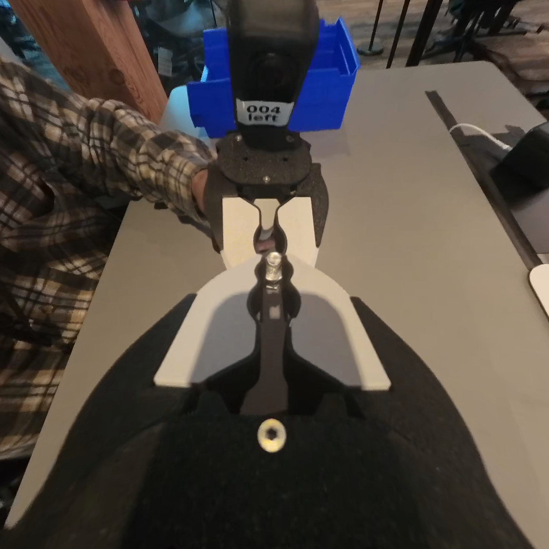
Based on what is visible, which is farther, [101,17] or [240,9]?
[101,17]

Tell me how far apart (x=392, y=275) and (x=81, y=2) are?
790 millimetres

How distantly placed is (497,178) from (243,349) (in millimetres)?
509

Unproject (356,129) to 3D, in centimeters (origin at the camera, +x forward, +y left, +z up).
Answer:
(45.9, -16.1, 28.6)

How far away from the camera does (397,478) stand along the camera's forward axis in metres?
0.044

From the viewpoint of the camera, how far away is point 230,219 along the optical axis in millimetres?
168

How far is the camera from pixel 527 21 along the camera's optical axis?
2304 mm

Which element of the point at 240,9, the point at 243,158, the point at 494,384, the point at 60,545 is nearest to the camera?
the point at 60,545

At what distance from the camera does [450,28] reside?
2211mm

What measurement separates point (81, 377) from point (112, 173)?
11.50 inches

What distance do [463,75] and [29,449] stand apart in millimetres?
989

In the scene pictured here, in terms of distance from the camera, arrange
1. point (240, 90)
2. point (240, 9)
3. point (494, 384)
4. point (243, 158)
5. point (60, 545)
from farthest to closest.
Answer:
1. point (494, 384)
2. point (243, 158)
3. point (240, 90)
4. point (240, 9)
5. point (60, 545)

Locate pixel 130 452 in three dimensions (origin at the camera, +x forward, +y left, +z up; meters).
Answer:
(0.046, 0.028, -0.035)

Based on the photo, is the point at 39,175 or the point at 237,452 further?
the point at 39,175

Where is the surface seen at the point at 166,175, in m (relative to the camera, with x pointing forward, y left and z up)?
(0.287, 0.133, 0.123)

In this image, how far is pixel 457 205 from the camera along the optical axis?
355 millimetres

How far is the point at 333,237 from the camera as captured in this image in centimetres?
34.4

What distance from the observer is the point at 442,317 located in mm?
280

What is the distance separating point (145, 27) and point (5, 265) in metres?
2.511

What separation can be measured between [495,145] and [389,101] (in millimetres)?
218

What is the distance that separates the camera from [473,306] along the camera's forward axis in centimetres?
28.3

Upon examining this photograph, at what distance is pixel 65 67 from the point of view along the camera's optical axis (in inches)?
22.19
